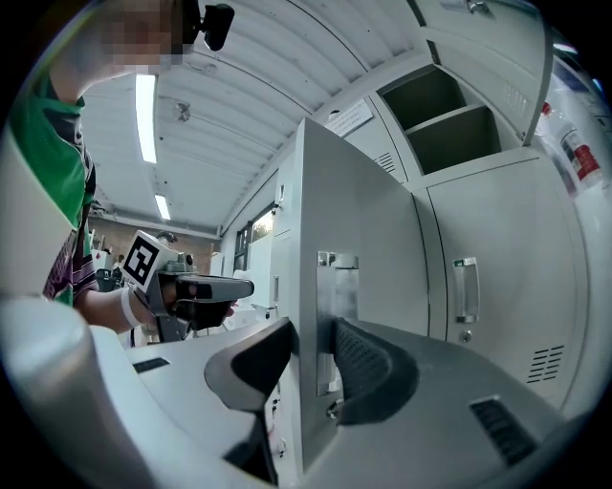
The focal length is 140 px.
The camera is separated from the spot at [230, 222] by twelve feet.
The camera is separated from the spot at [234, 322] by five feet.
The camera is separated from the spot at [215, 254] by twelve feet.
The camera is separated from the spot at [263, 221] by ten feet.
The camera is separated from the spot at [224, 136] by five feet.
